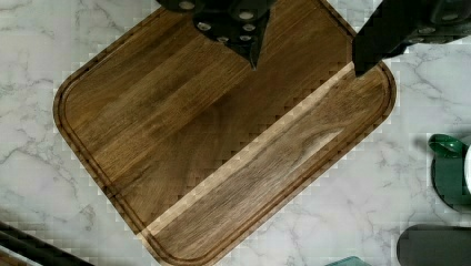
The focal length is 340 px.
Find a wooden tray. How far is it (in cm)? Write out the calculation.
Location: (222, 137)
Endpoints: (108, 196), (338, 13)
Span in the image = sqrt((338 - 108)**2 + (196 - 13)**2) = 294 px
Physical span ~ 39.1 cm
Distance from the camera = focal length * physical span / span in the image = 340 * 39.1 / 294 = 45.2 cm
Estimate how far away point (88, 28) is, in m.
0.472
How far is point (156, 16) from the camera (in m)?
0.472
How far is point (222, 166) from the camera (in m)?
0.442
